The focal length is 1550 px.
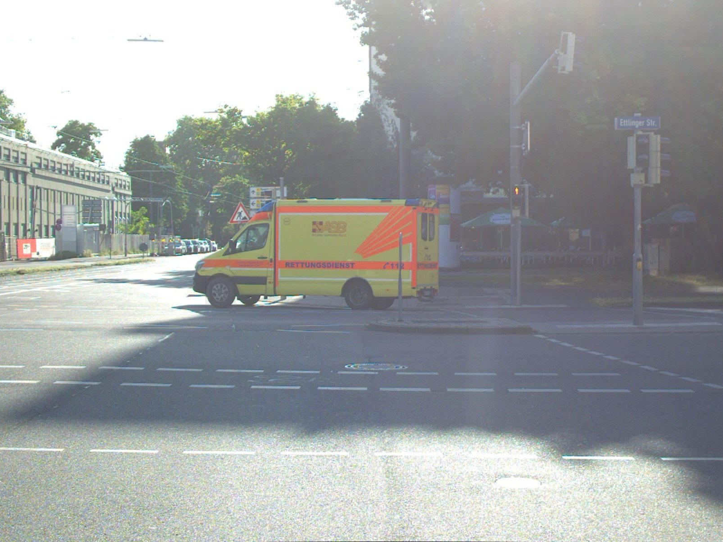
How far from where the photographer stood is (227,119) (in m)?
78.8

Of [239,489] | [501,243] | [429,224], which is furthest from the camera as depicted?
[501,243]

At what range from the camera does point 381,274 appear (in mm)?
37814

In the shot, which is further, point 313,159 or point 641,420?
point 313,159

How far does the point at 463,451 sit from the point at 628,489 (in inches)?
73.8

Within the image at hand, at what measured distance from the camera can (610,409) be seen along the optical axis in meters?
14.9

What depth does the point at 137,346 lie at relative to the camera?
21.6 metres

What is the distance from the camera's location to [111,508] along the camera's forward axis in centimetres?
907

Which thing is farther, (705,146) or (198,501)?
(705,146)

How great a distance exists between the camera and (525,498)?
31.6 feet

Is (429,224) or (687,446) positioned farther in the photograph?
(429,224)

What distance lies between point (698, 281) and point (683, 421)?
3358 cm

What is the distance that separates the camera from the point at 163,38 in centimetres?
5592

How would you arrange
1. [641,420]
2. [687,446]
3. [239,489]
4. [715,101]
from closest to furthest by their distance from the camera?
[239,489], [687,446], [641,420], [715,101]

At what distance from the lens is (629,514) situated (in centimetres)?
920

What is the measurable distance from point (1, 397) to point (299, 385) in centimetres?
336

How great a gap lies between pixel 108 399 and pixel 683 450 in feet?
19.2

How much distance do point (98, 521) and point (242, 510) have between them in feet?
2.84

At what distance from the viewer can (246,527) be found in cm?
853

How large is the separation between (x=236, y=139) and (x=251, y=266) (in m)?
40.5

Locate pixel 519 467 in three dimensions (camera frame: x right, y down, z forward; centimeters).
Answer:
(113, 139, 1100)

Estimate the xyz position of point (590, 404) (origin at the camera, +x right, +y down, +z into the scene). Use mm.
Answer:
(2269, 1311, 15336)

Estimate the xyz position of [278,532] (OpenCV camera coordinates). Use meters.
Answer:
(-0.45, 1.42, 8.44)
